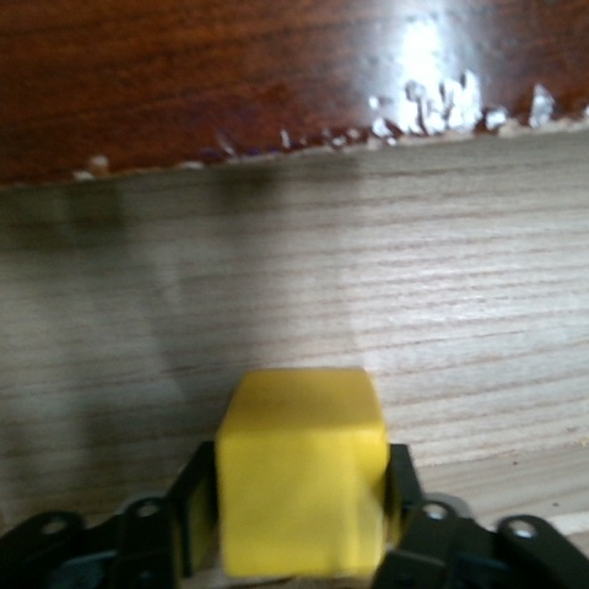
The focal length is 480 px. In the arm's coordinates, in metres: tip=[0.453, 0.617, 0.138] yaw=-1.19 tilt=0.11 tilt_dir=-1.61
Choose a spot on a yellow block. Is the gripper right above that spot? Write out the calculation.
Yellow block: pixel (302, 438)
Where the gripper would land: (308, 469)
Error right in the picture ≈ -0.002 m
Error up in the picture ≈ 0.027 m
Picture right, in the arm's axes = (cos(yaw), sin(yaw)) = (cos(-1.19), sin(-1.19)) = (0.372, -0.928)
Picture up, in the arm's axes = (-sin(yaw), cos(yaw)) = (0.928, 0.372)
Move = error right × picture right + error up × picture up = -0.002 × (0.372, -0.928) + 0.027 × (0.928, 0.372) = (0.024, 0.012) m
Goal = tip + move = (0.453, 0.617) + (0.024, 0.012) = (0.477, 0.629) m
Length of the move = √(0.024² + 0.012²) = 0.027 m
Lined up (within 0.02 m)? 0.027 ≥ 0.02, so no
